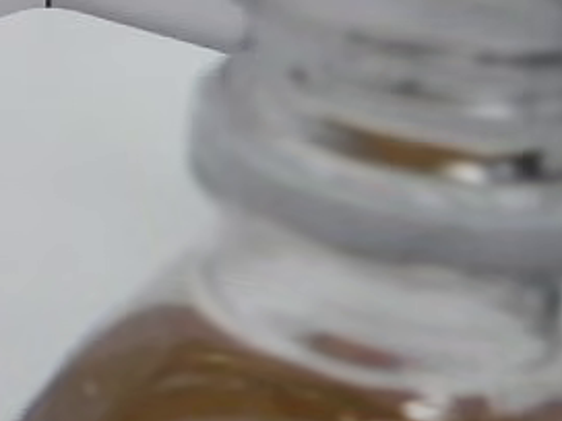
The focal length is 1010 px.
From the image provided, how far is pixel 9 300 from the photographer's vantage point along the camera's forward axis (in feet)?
1.16

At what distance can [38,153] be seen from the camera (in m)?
0.46

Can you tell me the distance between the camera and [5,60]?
21.23 inches

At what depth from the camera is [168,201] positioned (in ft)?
1.45

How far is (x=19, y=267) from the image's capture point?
37.4 cm

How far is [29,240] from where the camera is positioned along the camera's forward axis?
0.39 meters

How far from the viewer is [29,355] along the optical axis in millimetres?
330

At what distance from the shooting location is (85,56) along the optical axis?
0.57 m
